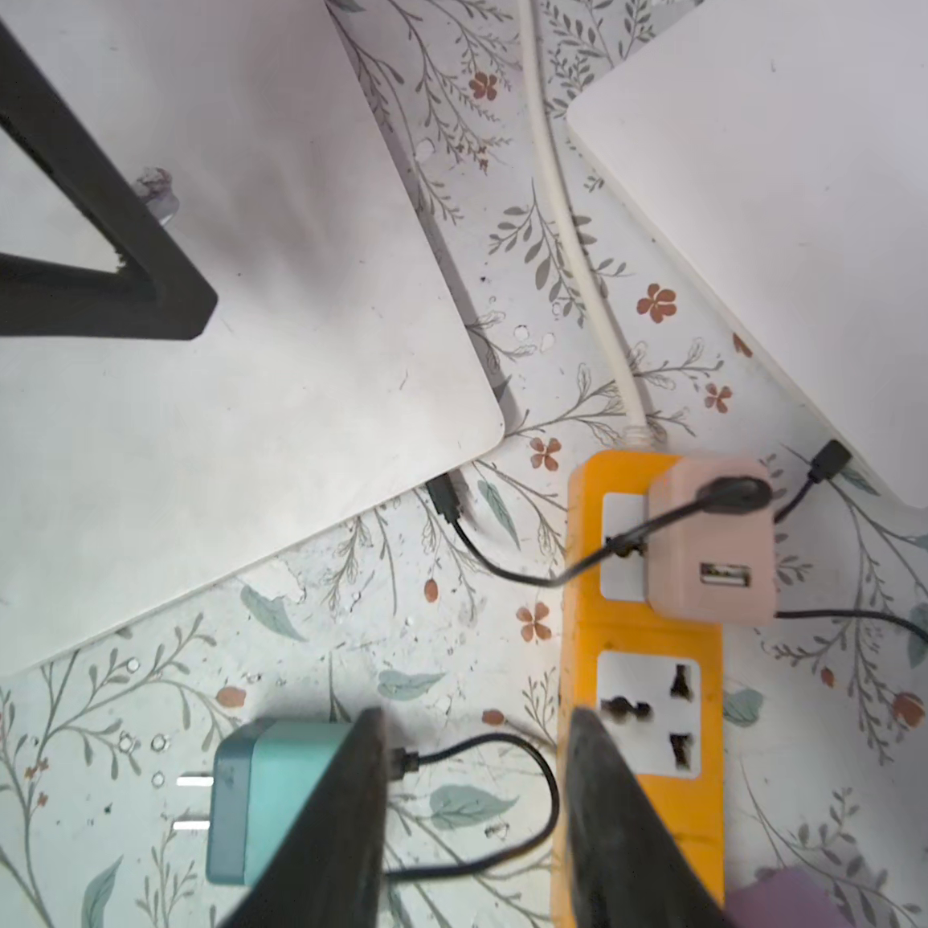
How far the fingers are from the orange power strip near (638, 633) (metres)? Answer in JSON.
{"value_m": 0.101}
